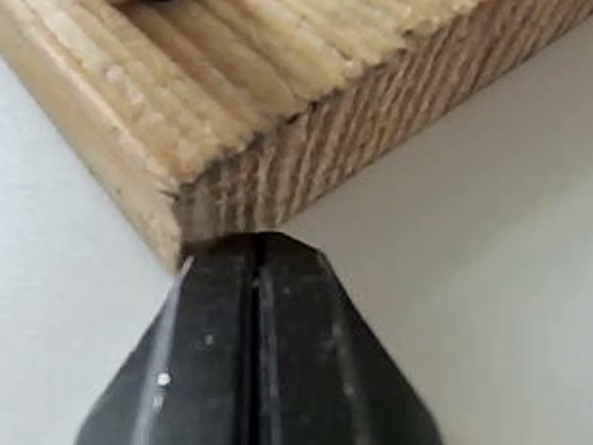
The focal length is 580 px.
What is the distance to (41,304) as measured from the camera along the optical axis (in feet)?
0.306

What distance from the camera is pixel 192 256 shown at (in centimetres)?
8.6

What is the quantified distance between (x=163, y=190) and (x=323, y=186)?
0.114 feet

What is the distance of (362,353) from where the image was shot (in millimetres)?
67

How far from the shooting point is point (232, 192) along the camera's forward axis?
8.3cm

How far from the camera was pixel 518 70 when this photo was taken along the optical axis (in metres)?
0.122

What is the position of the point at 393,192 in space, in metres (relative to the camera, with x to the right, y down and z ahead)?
(0.017, -0.005, 0.106)

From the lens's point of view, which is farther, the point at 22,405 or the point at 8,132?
the point at 8,132

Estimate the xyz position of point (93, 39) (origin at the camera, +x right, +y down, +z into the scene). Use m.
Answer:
(-0.031, -0.028, 0.087)

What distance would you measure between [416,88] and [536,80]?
37 millimetres

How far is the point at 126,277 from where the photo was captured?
0.316 feet

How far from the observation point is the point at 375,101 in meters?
0.092

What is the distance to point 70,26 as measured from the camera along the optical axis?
0.089 metres

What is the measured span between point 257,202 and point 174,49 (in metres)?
0.026

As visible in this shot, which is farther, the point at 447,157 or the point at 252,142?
the point at 447,157

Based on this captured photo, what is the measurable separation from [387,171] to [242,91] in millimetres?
37

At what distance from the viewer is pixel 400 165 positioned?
10.9 cm

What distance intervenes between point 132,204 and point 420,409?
5.3cm

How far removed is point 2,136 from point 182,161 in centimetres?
5.4

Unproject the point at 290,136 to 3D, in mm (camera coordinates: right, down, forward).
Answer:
(-1, -12, 83)
